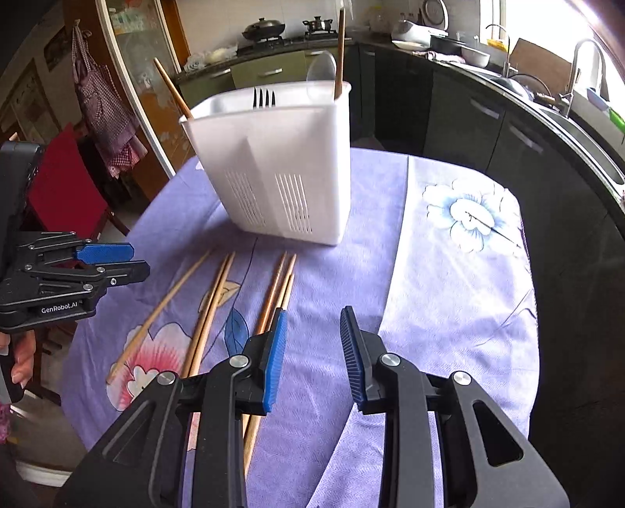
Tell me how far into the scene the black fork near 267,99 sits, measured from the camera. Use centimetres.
18.9 centimetres
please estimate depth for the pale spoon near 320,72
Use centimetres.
15.9 centimetres
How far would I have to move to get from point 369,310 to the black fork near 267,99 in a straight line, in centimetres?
22.1 centimetres
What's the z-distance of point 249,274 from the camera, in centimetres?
25.7 centimetres
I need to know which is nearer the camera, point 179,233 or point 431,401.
point 431,401
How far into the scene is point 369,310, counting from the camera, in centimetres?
21.6 centimetres
